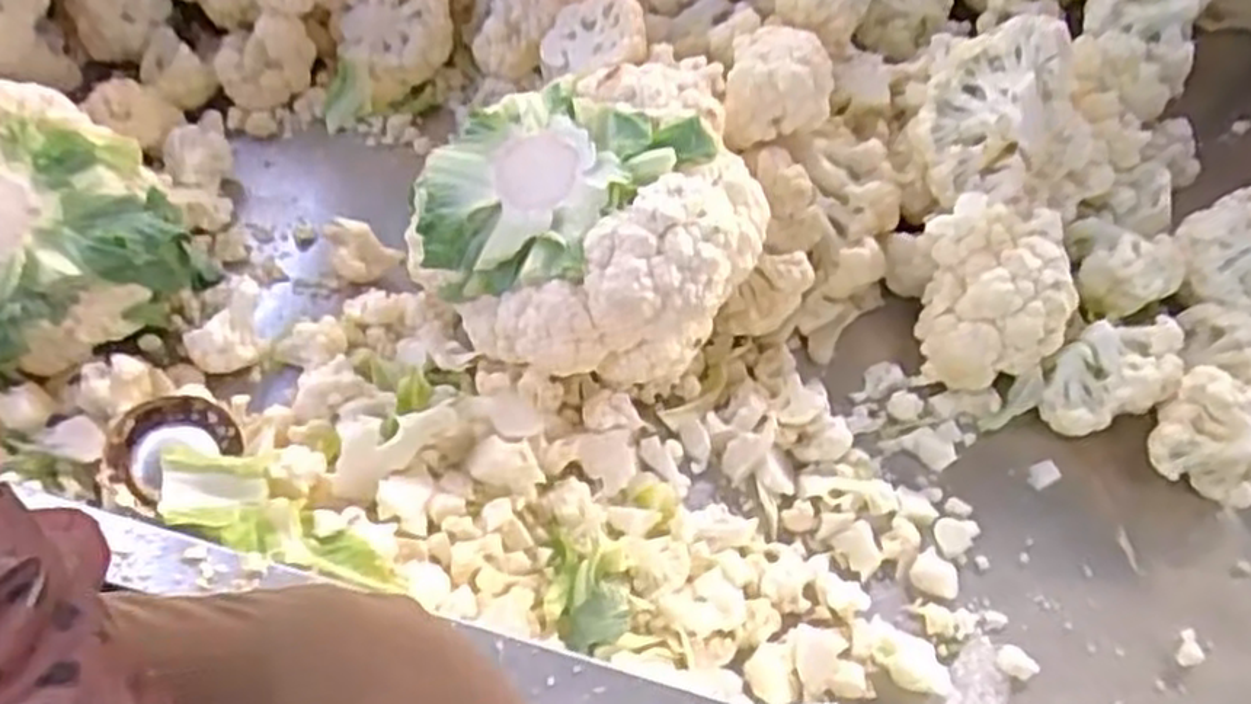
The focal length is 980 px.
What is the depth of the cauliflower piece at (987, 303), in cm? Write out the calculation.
Edge pixels: (976, 192), (976, 390)
True size: about 12.1 cm
Size in the image = 390 - 192 = 198 px
Depth = focal length * true size / size in the image = 980 * 12.1 / 198 = 59.9 cm
